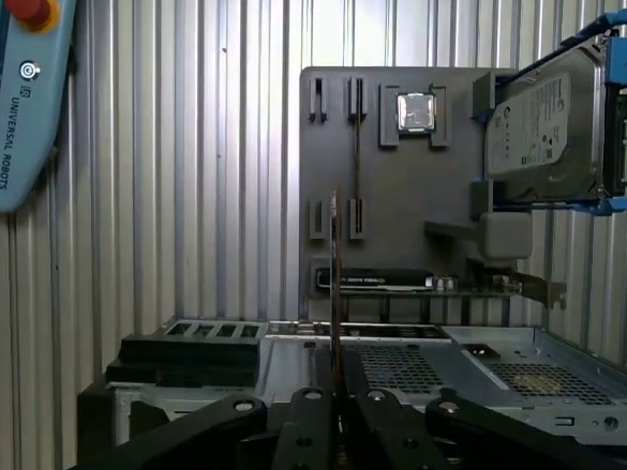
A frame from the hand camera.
<question>How far apart, point to point, are the spot at pixel (557, 413) and the silver hard drive @ (546, 122)? Spell it out.</question>
<answer>nineteen centimetres</answer>
<question>How far apart, point to point, are the spot at pixel (583, 199) and the light-blue teach pendant @ (5, 79)? Spell it out.</question>
<answer>forty-five centimetres</answer>
<question>How far apart, point to point, are the spot at pixel (130, 82) and the spot at pixel (270, 271)? Spell it out.</question>
<answer>twenty-two centimetres</answer>
<question>How far apart, point to point, are the spot at pixel (408, 176) and the spot at pixel (397, 418)? Spell it out.</question>
<answer>thirty-two centimetres</answer>
<question>Say whether the silver hard drive @ (546, 122) is located less than 16 centimetres from the camera that shot this.</question>
<answer>no</answer>
